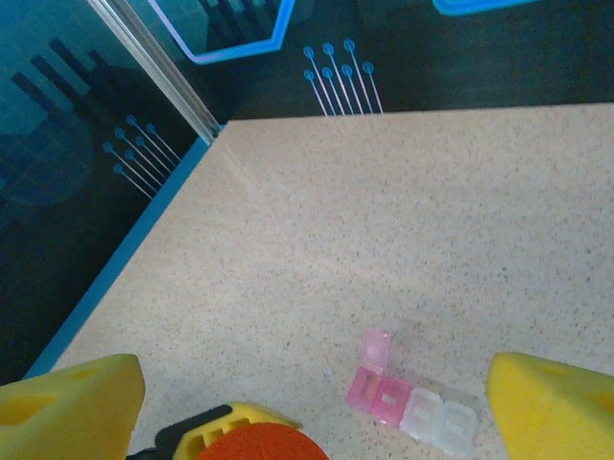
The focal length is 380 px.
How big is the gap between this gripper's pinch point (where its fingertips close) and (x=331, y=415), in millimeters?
327

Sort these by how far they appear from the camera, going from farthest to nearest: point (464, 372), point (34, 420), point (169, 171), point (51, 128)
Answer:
point (169, 171)
point (51, 128)
point (464, 372)
point (34, 420)

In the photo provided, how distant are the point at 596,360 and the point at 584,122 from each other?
0.297m

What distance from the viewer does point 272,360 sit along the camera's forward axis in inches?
17.57

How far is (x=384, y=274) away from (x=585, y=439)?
0.391m

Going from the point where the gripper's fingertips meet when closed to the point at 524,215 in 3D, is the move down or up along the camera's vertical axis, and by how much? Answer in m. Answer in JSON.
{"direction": "up", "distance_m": 0.056}

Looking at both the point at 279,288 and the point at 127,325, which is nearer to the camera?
the point at 279,288

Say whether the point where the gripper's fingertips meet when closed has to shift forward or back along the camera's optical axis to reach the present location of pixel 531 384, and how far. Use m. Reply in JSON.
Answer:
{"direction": "back", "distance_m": 0.017}

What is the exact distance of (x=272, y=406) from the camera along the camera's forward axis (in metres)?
0.414

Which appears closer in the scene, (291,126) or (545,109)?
(545,109)

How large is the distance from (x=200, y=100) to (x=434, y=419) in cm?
75.6

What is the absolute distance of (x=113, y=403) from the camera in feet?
0.267

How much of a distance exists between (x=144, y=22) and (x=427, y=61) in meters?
0.529

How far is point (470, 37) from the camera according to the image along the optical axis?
0.466 meters

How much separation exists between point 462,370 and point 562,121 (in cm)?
34.3

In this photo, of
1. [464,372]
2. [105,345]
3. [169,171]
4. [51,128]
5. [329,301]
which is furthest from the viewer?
[169,171]

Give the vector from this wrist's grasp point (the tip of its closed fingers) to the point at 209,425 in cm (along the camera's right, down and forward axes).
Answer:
(-5.0, 6.0, 9.1)

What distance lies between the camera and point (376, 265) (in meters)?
0.463

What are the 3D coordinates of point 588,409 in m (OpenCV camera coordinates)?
(0.048, 0.030, 0.063)

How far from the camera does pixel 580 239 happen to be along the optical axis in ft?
1.245

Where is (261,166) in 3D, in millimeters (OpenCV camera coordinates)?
(-85, -123, 684)

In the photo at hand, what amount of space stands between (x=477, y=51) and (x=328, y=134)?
26.1 centimetres

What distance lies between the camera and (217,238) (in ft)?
2.034

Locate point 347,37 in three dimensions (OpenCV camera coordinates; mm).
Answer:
(57, -285, 543)

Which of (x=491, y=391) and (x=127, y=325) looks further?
(x=127, y=325)

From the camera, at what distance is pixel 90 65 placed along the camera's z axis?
2.180ft

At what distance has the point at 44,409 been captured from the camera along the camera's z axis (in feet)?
0.213
